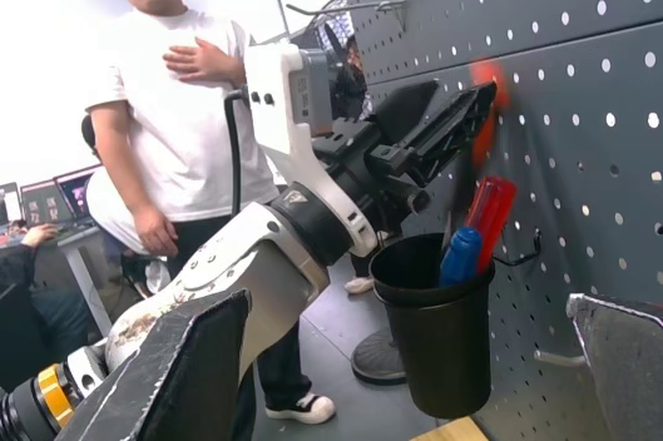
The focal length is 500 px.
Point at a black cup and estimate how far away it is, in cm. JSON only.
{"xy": [438, 325], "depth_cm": 29.5}
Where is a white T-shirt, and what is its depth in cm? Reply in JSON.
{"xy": [173, 125], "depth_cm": 109.9}
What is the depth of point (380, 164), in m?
0.272
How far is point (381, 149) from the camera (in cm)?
27.8
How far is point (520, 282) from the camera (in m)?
0.358
